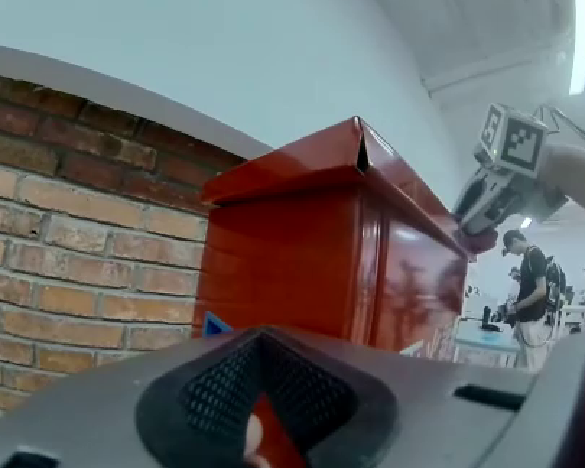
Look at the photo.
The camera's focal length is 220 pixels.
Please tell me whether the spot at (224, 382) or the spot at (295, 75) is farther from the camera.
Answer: the spot at (295, 75)
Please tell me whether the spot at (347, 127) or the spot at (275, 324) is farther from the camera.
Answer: the spot at (275, 324)
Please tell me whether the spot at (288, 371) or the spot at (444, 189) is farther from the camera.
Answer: the spot at (444, 189)
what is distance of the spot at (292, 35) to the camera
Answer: 17.4 inches
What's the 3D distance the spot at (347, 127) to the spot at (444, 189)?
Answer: 74.0 inches
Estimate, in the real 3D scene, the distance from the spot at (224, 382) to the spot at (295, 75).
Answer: 22.2 inches
